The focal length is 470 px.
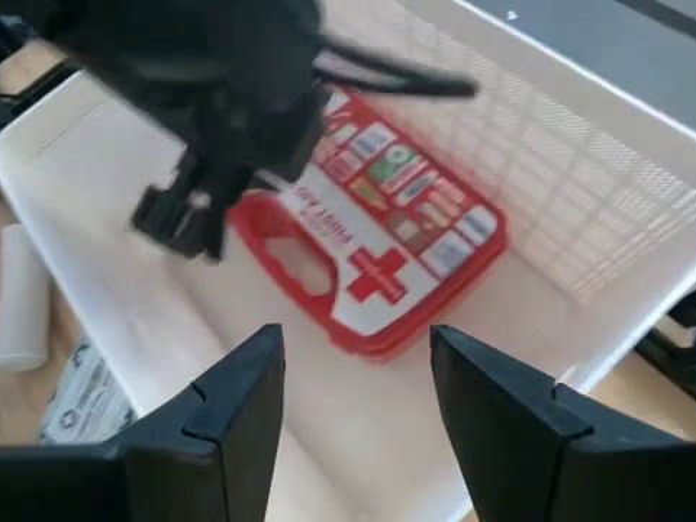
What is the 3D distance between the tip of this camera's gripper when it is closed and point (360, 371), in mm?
328

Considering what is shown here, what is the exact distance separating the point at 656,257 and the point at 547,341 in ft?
0.453

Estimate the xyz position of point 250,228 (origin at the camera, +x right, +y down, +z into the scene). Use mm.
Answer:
(-90, -30, 424)

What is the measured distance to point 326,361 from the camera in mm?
435

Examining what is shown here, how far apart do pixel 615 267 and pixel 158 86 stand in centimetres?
31.6

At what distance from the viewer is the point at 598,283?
37.0 centimetres

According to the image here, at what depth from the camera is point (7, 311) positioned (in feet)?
1.519

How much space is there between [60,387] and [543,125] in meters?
0.466

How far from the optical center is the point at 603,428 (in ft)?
0.204

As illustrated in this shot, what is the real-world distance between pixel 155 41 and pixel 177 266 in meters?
0.341

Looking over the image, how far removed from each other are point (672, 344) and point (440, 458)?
209mm

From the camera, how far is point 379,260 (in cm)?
38.3

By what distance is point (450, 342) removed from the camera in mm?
94

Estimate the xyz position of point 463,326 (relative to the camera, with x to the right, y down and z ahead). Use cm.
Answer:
(10.3, 6.0, 43.0)

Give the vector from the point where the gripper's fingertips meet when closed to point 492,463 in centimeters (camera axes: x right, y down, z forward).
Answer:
(2.0, 1.4, -3.1)

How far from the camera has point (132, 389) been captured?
228mm

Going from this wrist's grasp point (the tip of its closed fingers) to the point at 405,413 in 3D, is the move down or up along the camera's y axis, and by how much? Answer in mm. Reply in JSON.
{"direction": "down", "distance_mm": 112}

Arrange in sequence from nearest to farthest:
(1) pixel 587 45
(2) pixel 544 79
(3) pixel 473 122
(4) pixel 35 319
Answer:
(2) pixel 544 79
(3) pixel 473 122
(4) pixel 35 319
(1) pixel 587 45

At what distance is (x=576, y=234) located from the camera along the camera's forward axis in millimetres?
353

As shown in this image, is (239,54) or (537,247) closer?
(239,54)

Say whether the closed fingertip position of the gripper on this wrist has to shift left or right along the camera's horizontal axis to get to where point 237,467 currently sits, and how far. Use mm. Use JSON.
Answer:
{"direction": "left", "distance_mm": 19}

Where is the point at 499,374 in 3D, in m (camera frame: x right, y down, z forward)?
(0.025, 0.019, 0.079)

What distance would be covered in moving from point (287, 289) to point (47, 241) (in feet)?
0.590

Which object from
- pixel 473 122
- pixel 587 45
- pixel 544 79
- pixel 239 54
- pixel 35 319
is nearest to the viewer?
pixel 239 54

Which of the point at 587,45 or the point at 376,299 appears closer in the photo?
the point at 376,299

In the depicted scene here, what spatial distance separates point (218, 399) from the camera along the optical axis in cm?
6.8

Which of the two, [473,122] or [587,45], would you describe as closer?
[473,122]
